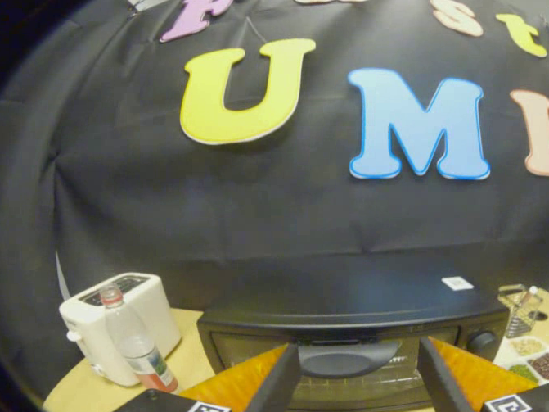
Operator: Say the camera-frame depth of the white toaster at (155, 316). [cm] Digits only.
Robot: 44
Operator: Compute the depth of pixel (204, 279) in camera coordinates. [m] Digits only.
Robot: 0.64
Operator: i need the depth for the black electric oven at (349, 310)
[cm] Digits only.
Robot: 25
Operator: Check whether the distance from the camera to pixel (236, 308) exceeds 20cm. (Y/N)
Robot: Y
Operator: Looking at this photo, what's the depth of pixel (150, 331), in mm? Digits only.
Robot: 408
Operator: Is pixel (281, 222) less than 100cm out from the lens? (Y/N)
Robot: Y
